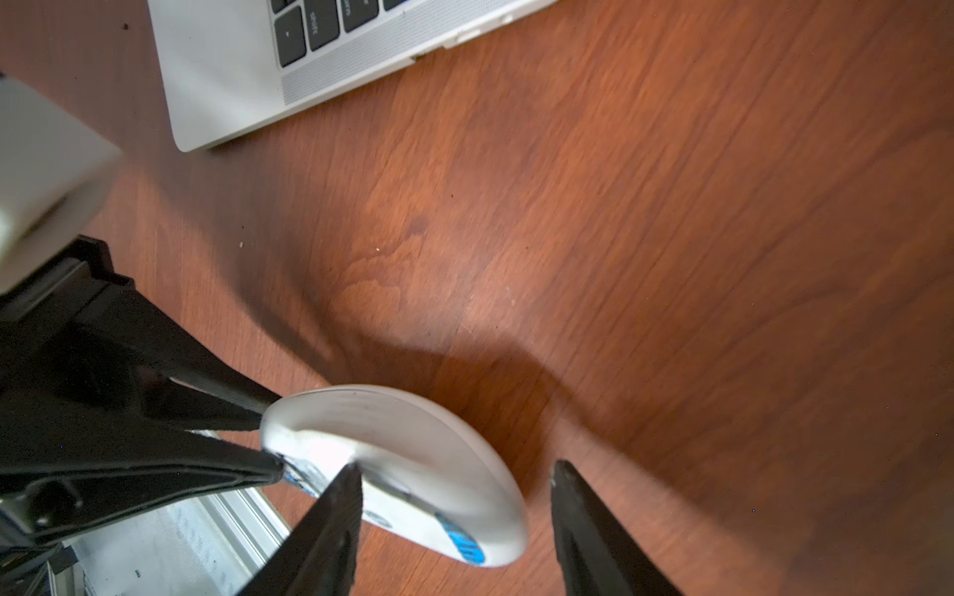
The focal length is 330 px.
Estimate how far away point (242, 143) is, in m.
0.172
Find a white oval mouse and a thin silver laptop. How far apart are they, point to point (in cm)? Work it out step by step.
White oval mouse: pixel (442, 493), depth ≈ 10.1 cm
Thin silver laptop: pixel (253, 58), depth ≈ 14.8 cm
Offset in the image plane ≈ 17.6 cm
Depth offset = 14.8 - 10.1 = 4.7 cm
Straight-line distance = √(offset in the image plane² + depth offset²) = √(17.6² + 4.7²) = 18.2 cm
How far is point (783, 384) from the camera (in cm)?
8.6
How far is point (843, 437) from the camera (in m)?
0.083
